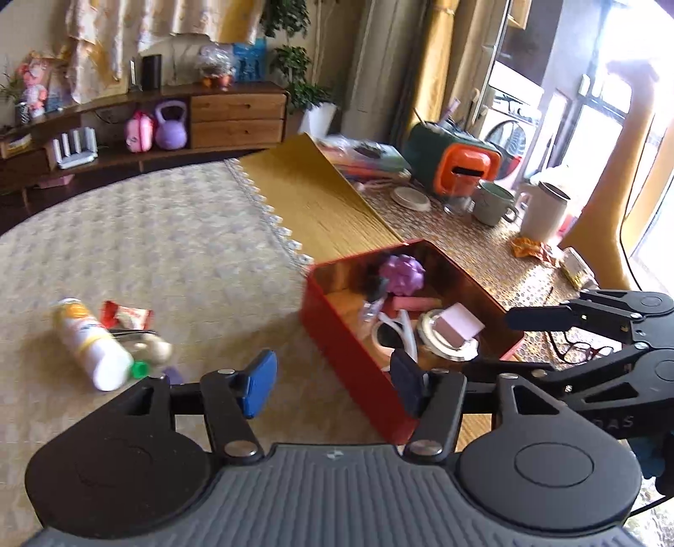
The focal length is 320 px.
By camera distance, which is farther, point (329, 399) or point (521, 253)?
point (521, 253)

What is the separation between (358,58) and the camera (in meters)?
1.471

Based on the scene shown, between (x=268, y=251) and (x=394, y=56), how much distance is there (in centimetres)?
159.0

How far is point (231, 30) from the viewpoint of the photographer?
1232mm

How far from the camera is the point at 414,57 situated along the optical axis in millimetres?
1355

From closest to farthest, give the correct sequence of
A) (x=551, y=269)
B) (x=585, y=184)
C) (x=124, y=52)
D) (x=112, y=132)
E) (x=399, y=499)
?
(x=399, y=499) → (x=551, y=269) → (x=124, y=52) → (x=112, y=132) → (x=585, y=184)

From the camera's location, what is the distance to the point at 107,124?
132.5cm

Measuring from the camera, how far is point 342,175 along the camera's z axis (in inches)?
22.80

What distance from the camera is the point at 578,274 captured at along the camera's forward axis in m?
0.495

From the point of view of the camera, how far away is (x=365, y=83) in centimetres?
153.4

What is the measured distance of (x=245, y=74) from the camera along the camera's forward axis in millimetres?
1521

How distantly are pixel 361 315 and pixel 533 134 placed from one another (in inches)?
94.17

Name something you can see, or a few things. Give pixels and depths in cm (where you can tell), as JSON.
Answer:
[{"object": "pink stick", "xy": [415, 303], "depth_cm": 35.9}, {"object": "green cap", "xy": [140, 370]}, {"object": "white bottle", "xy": [95, 349], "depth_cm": 21.2}, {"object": "round silver tin", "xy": [447, 349], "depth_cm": 30.0}, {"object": "pink block", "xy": [461, 324], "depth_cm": 31.3}, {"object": "red packet", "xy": [127, 316], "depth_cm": 27.7}]

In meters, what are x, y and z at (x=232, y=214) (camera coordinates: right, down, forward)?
(-0.159, -0.103, 0.469)

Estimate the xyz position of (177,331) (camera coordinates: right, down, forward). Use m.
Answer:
(-0.162, 0.053, 0.298)

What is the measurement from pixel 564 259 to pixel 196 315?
680 mm

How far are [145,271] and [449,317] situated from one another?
365 mm

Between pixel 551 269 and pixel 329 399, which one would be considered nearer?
pixel 329 399
